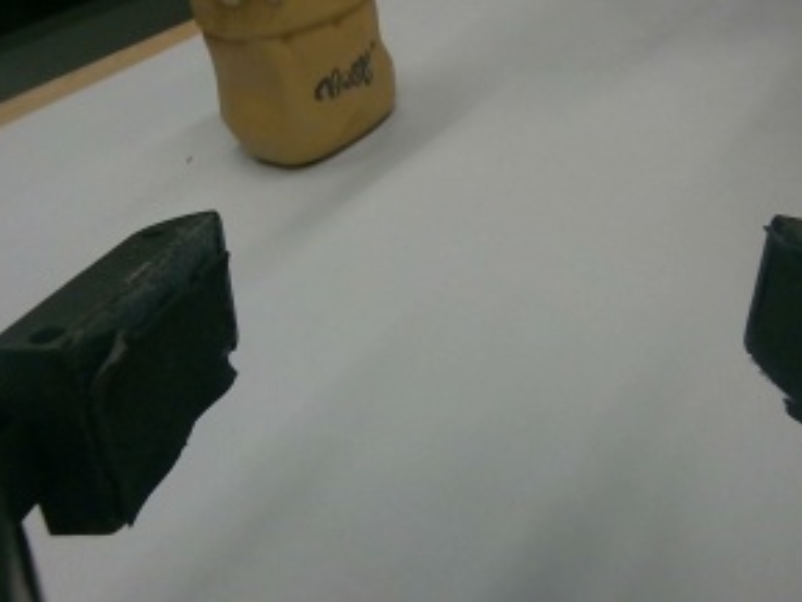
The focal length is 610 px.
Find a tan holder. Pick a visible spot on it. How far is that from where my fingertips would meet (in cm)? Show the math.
Where the fingertips would meet: pixel (477, 241), depth ≈ 10.8 cm
Tan holder: pixel (293, 51), depth ≈ 24.3 cm
Forward = object depth − fingertip depth = 24.3 − 10.8 = 13.5 cm
Right of the fingertips ≈ -6.8 cm
Down from the fingertips ≈ -8.2 cm
Total distance = √(forward² + right² + down²) = √(13.5² + (-6.8)² + (-8.2)²) = 17.2 cm
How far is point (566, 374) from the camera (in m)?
0.18
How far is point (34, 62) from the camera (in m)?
1.45
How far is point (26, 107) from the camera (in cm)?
40.2
